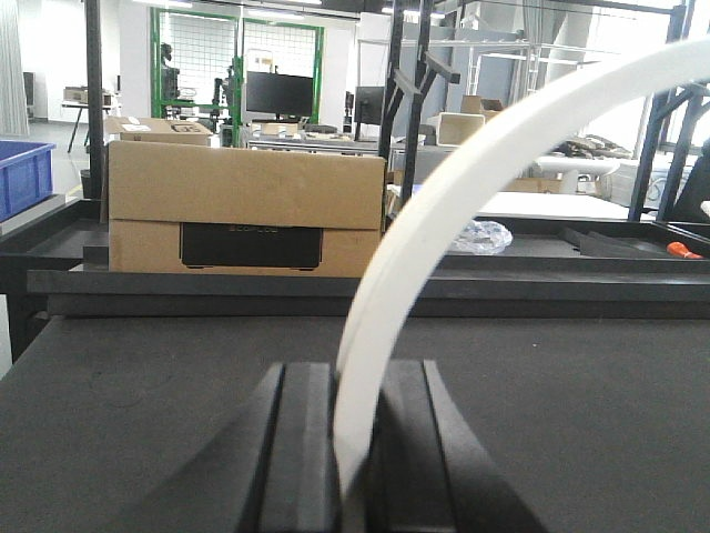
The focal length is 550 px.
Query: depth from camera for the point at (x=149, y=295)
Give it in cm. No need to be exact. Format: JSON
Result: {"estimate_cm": 91}
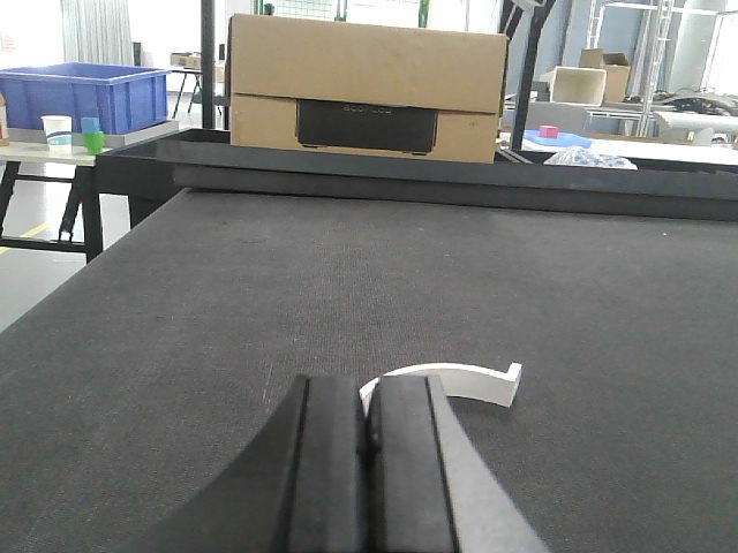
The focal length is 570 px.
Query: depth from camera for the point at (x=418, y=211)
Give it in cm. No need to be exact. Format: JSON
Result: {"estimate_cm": 93}
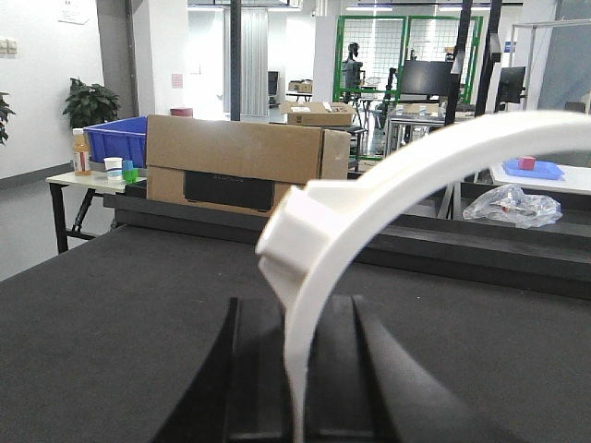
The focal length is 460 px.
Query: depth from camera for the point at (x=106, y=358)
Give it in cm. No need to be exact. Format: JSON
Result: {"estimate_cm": 67}
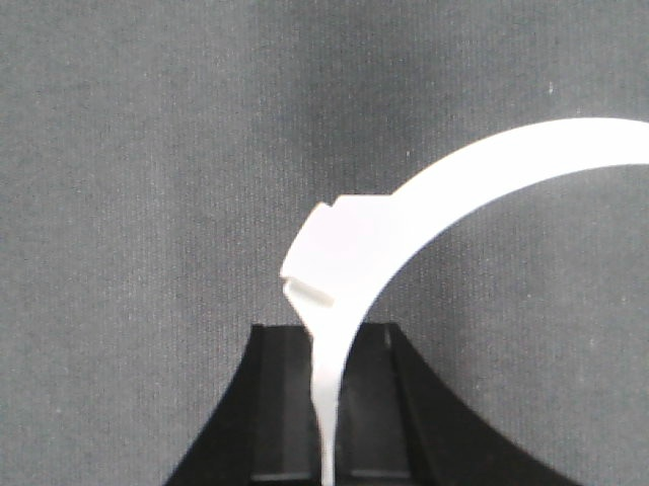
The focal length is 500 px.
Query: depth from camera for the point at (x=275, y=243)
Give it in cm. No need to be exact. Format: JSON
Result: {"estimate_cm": 24}
